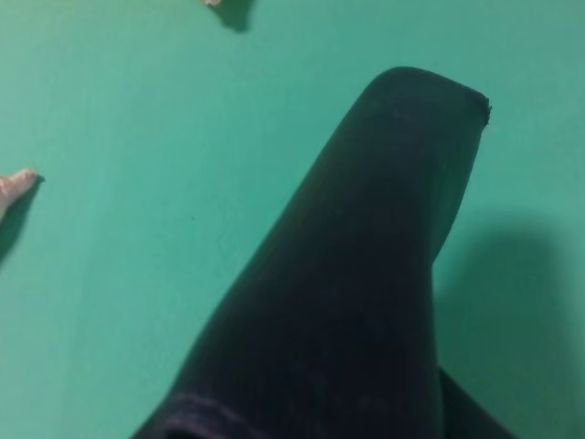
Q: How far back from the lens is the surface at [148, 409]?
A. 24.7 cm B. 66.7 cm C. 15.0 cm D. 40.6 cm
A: A
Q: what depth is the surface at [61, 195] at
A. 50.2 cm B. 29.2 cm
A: B
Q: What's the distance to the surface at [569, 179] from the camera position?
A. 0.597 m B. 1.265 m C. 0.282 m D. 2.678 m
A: C
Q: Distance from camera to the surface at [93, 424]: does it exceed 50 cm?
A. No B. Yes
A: A
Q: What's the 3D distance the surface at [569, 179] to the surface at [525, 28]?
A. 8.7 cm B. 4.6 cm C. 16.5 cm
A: A
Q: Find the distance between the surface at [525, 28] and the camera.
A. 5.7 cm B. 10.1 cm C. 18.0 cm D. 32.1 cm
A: D
